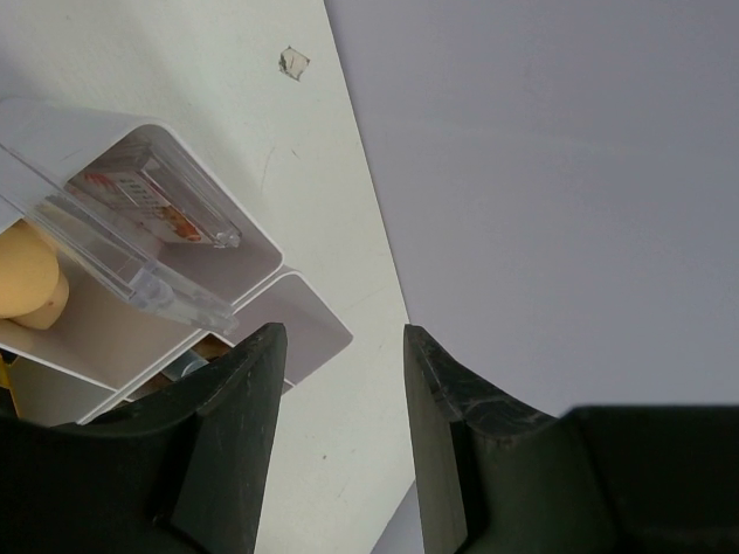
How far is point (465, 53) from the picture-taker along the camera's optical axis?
332 millimetres

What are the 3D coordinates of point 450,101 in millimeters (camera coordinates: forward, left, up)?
(368, -65, 140)

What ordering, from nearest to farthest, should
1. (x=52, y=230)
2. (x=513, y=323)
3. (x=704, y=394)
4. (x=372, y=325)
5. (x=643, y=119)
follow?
(x=52, y=230) → (x=643, y=119) → (x=704, y=394) → (x=513, y=323) → (x=372, y=325)

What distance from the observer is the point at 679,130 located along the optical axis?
284 millimetres

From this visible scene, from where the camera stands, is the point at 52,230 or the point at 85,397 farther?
the point at 85,397

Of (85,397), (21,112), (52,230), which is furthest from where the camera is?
(85,397)

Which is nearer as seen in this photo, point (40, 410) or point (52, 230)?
point (52, 230)

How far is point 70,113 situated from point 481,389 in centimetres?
18.9

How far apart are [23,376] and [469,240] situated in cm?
38.2

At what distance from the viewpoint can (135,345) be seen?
0.23m

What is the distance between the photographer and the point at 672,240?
0.34 m

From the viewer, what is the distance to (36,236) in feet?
0.65

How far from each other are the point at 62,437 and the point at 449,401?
61 mm

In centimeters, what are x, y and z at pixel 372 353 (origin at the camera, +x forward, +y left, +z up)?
(61.3, -0.4, -10.2)

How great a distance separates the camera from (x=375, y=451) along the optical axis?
72.2 cm

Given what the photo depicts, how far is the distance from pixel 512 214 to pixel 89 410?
351 millimetres

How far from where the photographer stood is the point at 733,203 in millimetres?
296

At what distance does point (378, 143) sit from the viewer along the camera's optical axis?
0.45m

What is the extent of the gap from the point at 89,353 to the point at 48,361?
0.04 meters

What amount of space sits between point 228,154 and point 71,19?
0.404 ft

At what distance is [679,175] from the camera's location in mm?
303

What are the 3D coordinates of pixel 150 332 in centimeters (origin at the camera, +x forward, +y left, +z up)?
(23.3, 11.3, -2.9)

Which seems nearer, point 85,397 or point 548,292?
point 85,397
